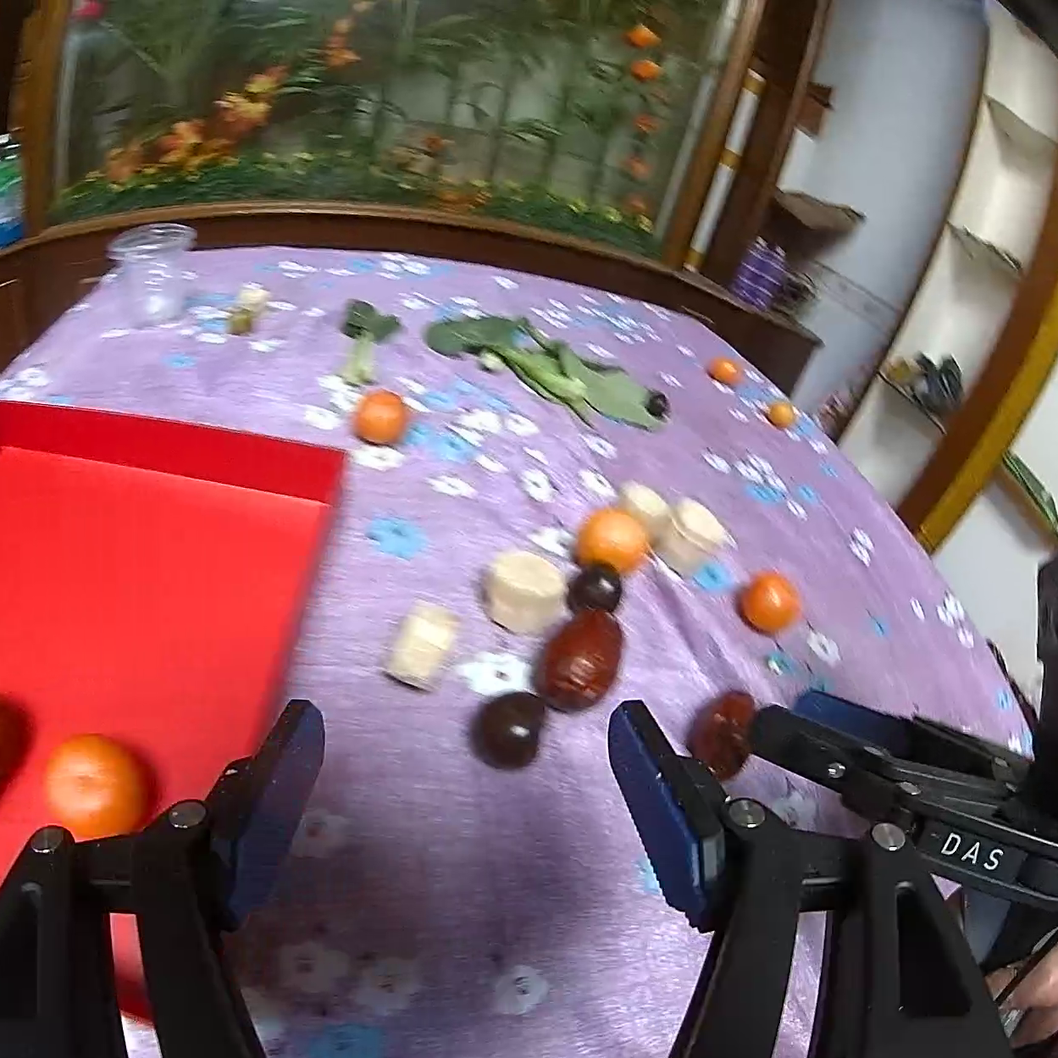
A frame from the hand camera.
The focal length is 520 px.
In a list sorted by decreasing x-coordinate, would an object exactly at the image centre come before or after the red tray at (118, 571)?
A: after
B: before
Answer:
B
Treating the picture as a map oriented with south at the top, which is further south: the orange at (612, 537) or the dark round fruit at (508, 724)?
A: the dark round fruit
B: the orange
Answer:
B
